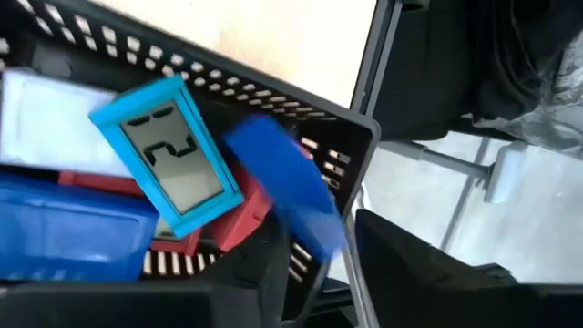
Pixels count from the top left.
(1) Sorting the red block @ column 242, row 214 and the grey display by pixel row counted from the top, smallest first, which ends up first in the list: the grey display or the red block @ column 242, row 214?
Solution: the grey display
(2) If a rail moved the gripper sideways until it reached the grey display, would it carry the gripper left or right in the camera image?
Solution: left
